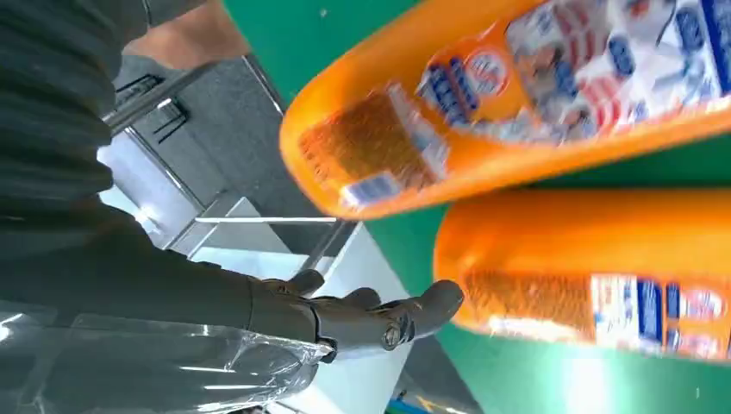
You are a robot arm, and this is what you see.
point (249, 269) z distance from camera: 132.0 cm
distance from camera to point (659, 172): 18.2 cm
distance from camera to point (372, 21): 19.4 cm
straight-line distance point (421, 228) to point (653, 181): 15.1 cm
